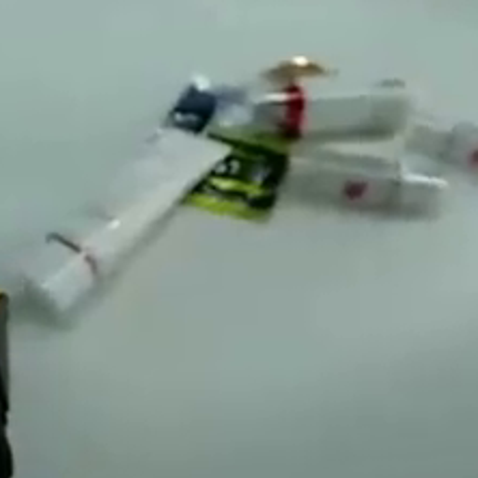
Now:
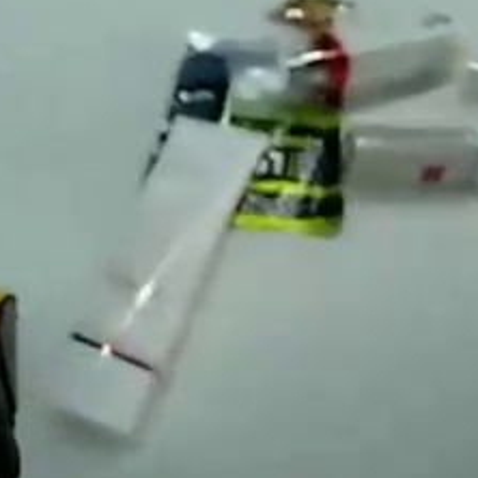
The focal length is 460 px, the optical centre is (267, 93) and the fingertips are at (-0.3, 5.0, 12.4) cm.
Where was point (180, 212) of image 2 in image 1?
[148, 180]
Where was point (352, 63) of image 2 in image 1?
[307, 105]
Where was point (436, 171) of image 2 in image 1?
[357, 188]
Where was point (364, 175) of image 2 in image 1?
[295, 183]
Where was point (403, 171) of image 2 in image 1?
[329, 184]
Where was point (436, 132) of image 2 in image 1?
[363, 160]
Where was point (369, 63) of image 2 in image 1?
[323, 108]
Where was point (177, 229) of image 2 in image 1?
[142, 190]
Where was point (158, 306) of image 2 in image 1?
[113, 231]
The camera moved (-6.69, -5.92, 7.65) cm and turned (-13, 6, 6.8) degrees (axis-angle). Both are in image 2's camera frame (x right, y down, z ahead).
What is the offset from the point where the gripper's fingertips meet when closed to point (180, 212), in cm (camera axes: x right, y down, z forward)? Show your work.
Same point in image 1: (148, 180)
Lens distortion: small
Corrected for the turn = (148, 180) rotated by (13, -6, -6.8) degrees = (103, 92)
Disparity in y = 92 − 212 = -120 px
Pixels from centre = 92 − 93 = -1 px
Depth = (focal length × move down − pixels from centre × move ahead) / disparity = (460 × (-5.92) − (-1) × 7.65) / (-120) = (-2723.2 − (-7.65)) / (-120) = -2715.55 / (-120) = 22.6 cm
Right of the camera ≈ -4.4 cm
Down from the camera ≈ 6.1 cm
Offset = (right, down, depth) − fingertips = (-4.4, 6.1, 22.6) − (-0.3, 5.0, 12.4) = (-4.1, 1.1, 10.2) cm
Is that point where the fingertips would close? no
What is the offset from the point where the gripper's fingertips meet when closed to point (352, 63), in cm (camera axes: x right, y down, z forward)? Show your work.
Same point in image 1: (307, 105)
Lens distortion: small
Corrected for the turn = (307, 105) rotated by (13, -6, -6.8) degrees = (254, -2)
Disparity in x = 254 − 352 = -98 px
Pixels from centre = 254 − 267 = -13 px
Depth = (focal length × move right − pixels from centre × move ahead) / disparity = (460 × (-6.69) − (-13) × 7.65) / (-98) = (-3077.4 − (-99.45)) / (-98) = -2977.95 / (-98) = 30.4 cm
Right of the camera = (x − centre x) × depth / focal length = (352 − 267) × 30.4 / 460 = 5.6 cm
Down from the camera = (y − centre y) × depth / focal length = (63 − 93) × 30.4 / 460 = -2.0 cm
Offset = (right, down, depth) − fingertips = (5.6, -2.0, 30.4) − (-0.3, 5.0, 12.4) = (5.9, -7.0, 18.0) cm
Is that point where the fingertips would close? no
